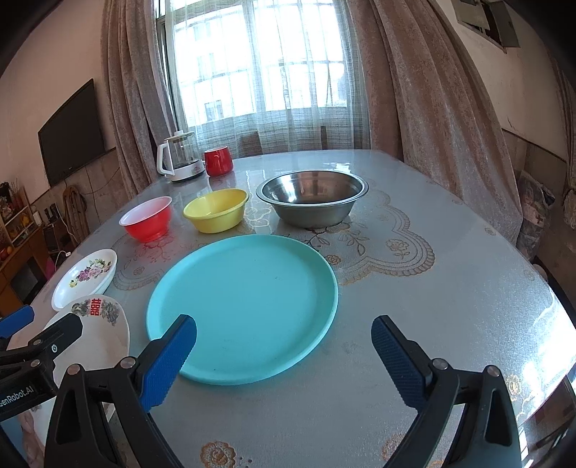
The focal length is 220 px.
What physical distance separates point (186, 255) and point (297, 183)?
230 millimetres

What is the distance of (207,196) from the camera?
398mm

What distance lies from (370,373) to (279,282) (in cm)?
13.6

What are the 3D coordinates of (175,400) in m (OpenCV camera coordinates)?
(-0.090, 0.124, 0.137)

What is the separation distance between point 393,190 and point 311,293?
34.6cm

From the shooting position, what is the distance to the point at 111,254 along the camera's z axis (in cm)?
29.7

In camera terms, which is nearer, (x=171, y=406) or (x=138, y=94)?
(x=171, y=406)

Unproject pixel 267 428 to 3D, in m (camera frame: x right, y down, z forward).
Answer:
(-0.011, 0.126, 0.119)

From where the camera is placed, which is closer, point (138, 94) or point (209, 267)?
point (209, 267)

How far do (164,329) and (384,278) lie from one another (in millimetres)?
244

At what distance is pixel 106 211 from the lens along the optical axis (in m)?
1.341

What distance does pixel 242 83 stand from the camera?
90.9 centimetres

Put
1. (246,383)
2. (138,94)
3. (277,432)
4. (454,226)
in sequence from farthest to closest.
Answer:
(138,94)
(454,226)
(246,383)
(277,432)

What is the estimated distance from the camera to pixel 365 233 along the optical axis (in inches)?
12.08

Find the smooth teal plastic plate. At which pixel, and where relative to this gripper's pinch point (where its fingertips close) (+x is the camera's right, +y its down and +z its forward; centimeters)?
(245, 306), offset (-4.0, 1.9, 8.9)

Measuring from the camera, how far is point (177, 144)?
641mm

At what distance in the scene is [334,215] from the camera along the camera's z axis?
0.990ft

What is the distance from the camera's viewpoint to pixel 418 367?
2.41 inches
